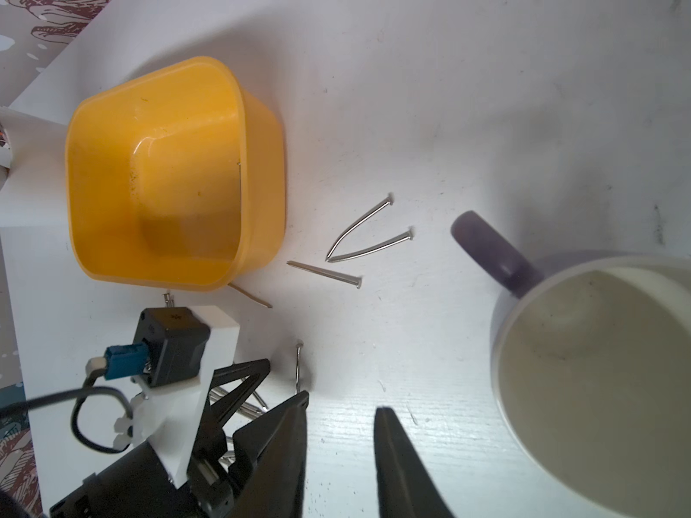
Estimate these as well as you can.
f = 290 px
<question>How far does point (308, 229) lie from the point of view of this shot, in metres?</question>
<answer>0.258 m.</answer>
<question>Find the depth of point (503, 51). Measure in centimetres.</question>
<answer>19.2 cm.</answer>
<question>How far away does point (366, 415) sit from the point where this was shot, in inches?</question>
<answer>9.8 in.</answer>
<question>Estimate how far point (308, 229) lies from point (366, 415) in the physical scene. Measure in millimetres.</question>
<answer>158 mm.</answer>
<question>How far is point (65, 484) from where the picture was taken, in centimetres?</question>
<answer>47.1 cm.</answer>
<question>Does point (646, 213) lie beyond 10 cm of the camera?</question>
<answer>Yep.</answer>
